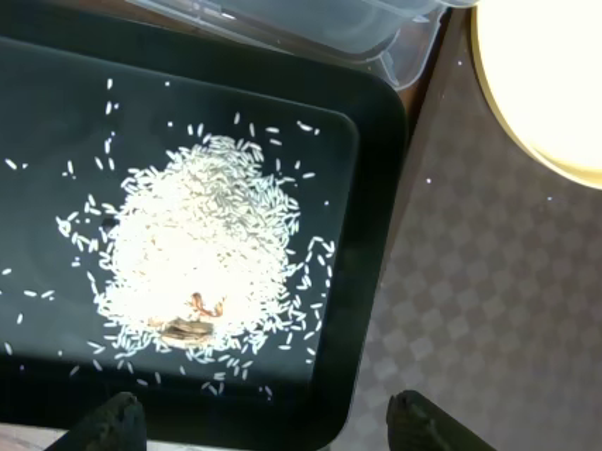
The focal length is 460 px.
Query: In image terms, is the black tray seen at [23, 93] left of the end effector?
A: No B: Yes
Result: B
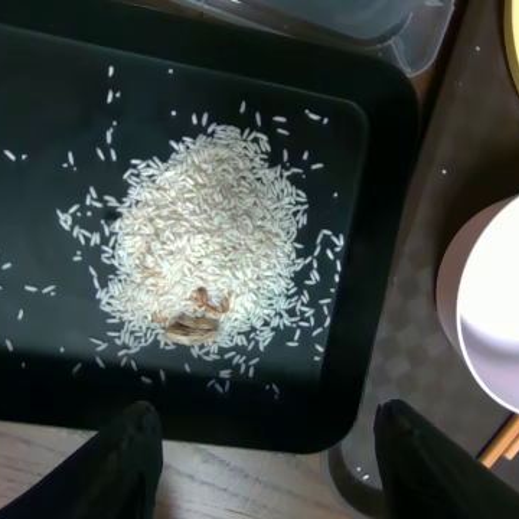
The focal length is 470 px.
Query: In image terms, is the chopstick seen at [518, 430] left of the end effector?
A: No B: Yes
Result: A
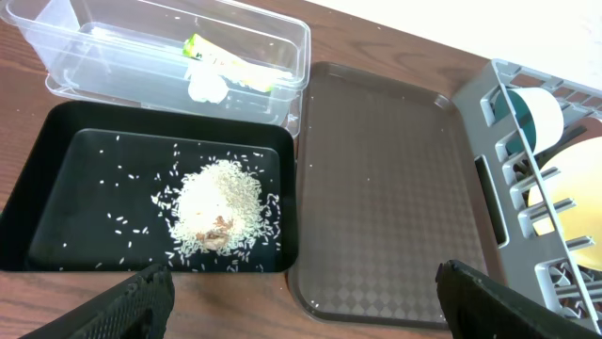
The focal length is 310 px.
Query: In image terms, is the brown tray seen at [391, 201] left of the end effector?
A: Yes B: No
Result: B
